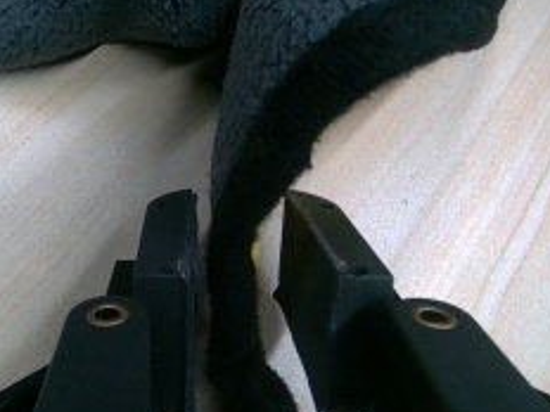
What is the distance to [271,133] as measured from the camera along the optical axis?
0.073 metres

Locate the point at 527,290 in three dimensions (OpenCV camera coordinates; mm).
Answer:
(61, 21, 137)

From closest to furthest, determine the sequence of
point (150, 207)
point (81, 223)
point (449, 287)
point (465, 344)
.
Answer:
point (465, 344) < point (150, 207) < point (81, 223) < point (449, 287)

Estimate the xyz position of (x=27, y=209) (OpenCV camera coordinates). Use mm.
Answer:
(-55, 1, 108)

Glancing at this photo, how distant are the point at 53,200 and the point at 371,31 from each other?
77mm

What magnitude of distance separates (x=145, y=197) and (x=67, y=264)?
0.023m

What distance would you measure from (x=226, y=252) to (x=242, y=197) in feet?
0.033

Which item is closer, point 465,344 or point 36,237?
point 465,344

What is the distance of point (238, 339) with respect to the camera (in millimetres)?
86

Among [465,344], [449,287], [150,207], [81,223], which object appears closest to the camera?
[465,344]

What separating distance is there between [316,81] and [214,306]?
4.0cm

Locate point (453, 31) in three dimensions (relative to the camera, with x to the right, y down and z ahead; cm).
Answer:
(2.3, -2.3, 7.1)

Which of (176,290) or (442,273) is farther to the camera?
(442,273)

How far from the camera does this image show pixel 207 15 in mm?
122

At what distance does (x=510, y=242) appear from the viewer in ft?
0.461

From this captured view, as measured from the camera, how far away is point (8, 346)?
0.319ft

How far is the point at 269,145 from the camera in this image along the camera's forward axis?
0.074 metres

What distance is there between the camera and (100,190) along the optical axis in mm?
114

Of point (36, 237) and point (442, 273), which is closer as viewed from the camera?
point (36, 237)

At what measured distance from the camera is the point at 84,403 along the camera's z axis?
5.2 centimetres

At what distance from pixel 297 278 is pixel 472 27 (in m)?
0.046

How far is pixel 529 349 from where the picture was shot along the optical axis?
13.1 cm

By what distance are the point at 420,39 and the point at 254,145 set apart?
25mm
